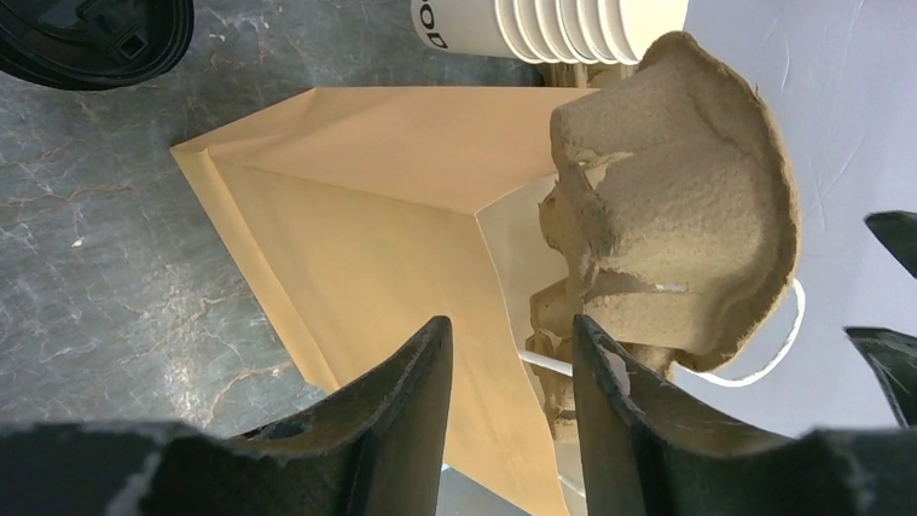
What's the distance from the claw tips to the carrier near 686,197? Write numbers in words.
two inches
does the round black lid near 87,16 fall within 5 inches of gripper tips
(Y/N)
N
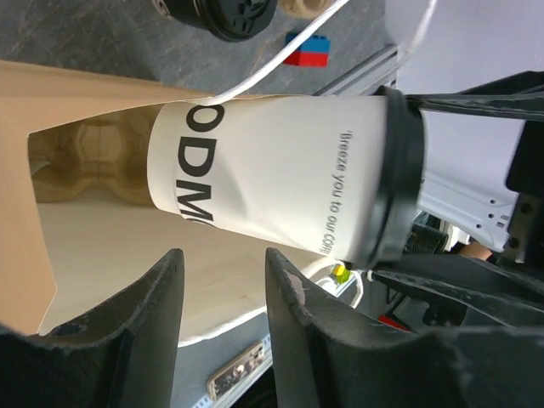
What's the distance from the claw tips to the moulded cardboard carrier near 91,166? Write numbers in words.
nine inches
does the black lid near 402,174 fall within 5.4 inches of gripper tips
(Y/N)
Y
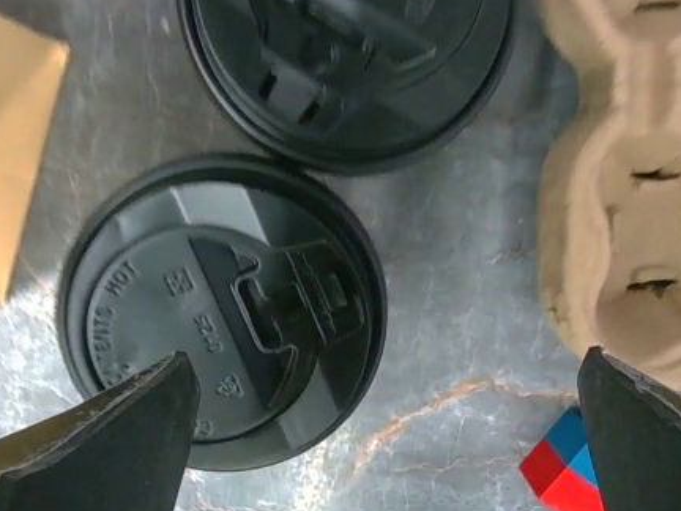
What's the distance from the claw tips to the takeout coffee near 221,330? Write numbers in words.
two inches
